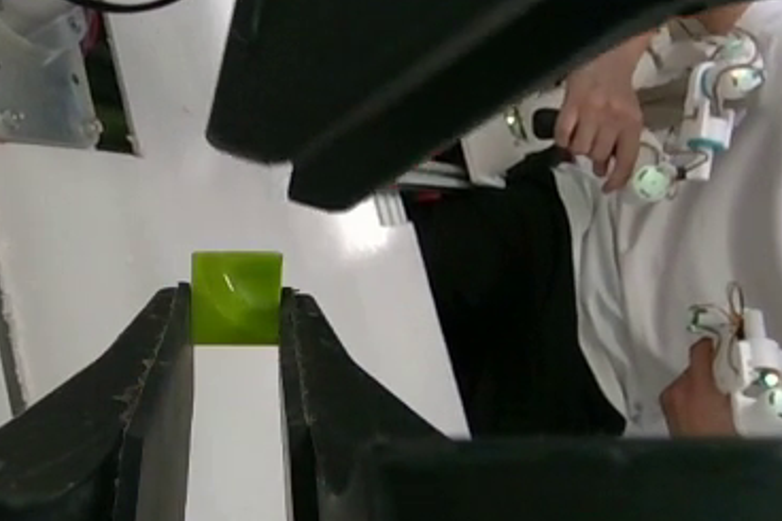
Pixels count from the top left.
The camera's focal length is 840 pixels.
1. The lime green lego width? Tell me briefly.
Just about 1.5 cm.
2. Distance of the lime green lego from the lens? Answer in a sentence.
I'd say 14.6 cm.
